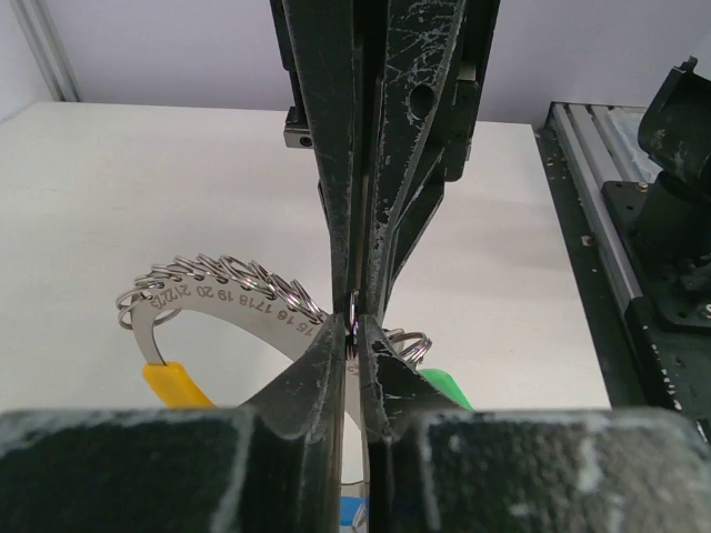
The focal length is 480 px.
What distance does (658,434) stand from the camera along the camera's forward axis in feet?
0.11

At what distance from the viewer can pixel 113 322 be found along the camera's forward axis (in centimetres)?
37.1

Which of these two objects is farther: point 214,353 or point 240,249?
point 240,249

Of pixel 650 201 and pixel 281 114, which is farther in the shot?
pixel 281 114

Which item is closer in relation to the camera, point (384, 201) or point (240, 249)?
point (384, 201)

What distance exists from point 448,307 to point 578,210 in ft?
0.71

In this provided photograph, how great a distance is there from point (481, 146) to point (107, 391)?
0.47m

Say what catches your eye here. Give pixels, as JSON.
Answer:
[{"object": "green tag", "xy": [447, 389]}, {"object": "yellow tag", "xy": [174, 385]}, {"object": "curved metal band", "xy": [217, 302]}]

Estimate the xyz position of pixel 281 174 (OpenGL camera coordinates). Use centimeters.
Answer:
(-8.2, 10.1, -53.1)

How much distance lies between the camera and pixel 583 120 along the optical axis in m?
0.62

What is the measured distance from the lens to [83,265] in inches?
16.56

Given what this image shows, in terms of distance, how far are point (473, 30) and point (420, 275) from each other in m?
0.26

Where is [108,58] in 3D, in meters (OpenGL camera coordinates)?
(-0.363, 0.306, -0.703)

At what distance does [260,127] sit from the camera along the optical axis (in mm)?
624

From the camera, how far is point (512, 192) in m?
0.50

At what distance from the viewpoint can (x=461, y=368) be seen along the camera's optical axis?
1.096 ft

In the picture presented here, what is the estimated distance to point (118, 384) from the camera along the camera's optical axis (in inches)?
12.87

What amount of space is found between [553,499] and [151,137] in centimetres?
65.9
